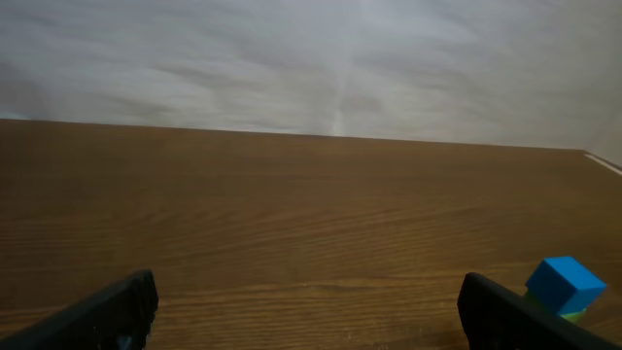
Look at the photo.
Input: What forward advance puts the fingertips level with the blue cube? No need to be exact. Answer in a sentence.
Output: To be level with the blue cube, the gripper must still advance 4 inches.
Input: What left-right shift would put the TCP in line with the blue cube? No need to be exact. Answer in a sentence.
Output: The lateral offset of the blue cube from the gripper fingertips is 7 inches to the right.
